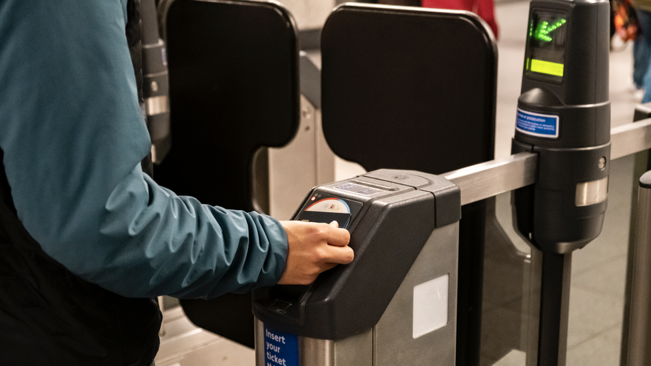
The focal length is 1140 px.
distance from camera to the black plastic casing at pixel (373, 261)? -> 1.57 m
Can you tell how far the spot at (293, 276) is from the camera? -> 1.55 m
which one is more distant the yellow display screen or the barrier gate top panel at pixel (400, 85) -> The barrier gate top panel
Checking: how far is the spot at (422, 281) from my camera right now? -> 1.65 m
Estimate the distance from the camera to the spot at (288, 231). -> 1.55 m
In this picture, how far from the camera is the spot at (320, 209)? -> 1.63 m
